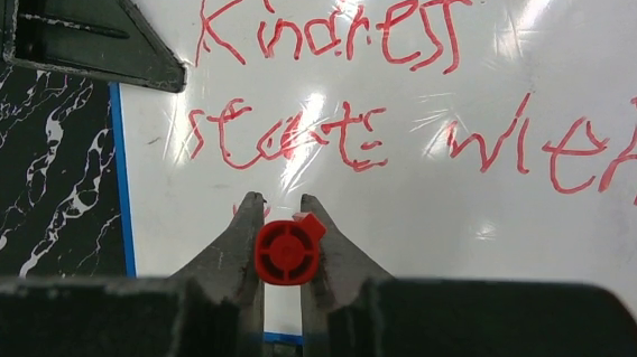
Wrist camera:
Side to side, the width of the red-ended marker is about 1.3 centimetres.
Between the red-ended marker and the whiteboard, the lens is nearest to the red-ended marker.
